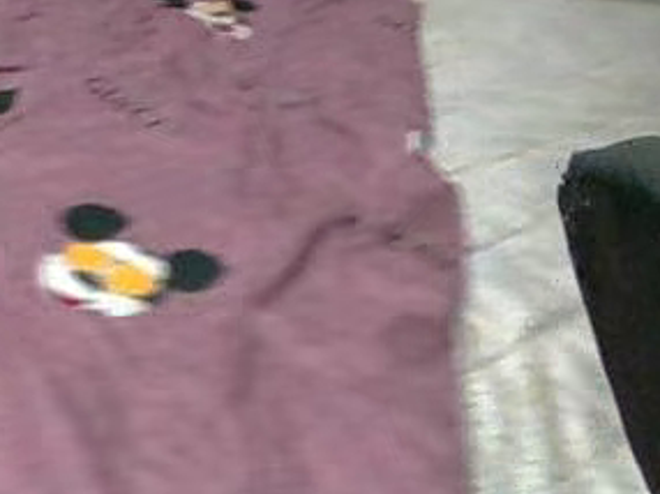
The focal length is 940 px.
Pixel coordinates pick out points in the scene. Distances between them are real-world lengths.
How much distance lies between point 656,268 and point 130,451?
0.471 metres

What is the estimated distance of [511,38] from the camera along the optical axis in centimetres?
113.5

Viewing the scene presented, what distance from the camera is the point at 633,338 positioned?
9.7 centimetres

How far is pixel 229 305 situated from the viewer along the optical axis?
639 mm

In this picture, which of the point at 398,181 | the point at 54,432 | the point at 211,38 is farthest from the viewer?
the point at 211,38

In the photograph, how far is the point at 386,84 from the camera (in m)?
0.938

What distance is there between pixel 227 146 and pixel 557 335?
0.988ft

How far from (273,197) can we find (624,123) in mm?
418

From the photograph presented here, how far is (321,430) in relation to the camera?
1.815 feet

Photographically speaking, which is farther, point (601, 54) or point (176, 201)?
point (601, 54)

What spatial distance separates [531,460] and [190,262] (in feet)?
0.840

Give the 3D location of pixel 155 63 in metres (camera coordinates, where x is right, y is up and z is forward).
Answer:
(-0.170, 0.179, 0.903)

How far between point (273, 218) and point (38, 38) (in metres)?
0.371

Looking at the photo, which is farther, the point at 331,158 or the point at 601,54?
the point at 601,54

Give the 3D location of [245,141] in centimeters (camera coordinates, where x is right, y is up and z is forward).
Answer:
(-7.3, 9.0, 81.2)

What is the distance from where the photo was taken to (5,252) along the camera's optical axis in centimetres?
65.4

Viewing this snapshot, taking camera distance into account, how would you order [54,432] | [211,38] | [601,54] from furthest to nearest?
1. [601,54]
2. [211,38]
3. [54,432]

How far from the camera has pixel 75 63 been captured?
0.884m

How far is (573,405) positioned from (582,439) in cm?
2.9

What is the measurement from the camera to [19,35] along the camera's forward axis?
912 millimetres

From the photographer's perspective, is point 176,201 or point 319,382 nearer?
point 319,382

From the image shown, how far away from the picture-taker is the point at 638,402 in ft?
0.317

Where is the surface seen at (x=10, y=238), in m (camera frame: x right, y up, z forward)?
(-0.232, 0.004, 0.667)
